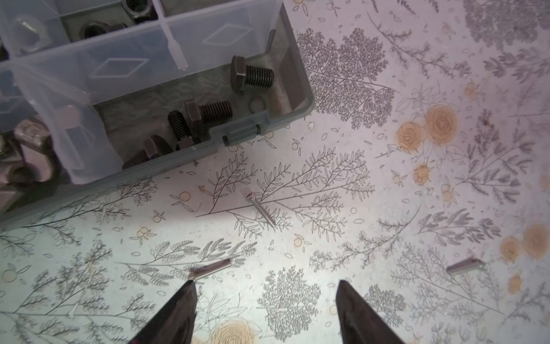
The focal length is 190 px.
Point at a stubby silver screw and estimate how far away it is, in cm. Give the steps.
Location: (209, 268)
Edges: (189, 275), (231, 263)
Size in pixels = √((231 - 189)² + (275 - 263)²) = 44 px
Actual size ≈ 3.5 cm
Depth = focal length · actual size / size in pixels = 190 · 3.5 / 44 = 15.1 cm
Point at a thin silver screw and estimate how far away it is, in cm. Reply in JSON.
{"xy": [266, 215], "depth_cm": 17.0}
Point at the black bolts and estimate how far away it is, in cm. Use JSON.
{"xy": [252, 76], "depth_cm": 15.6}
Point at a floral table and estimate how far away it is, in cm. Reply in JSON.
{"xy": [387, 178], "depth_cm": 19.2}
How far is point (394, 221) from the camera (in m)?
0.194
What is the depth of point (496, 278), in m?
0.217
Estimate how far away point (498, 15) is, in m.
0.214
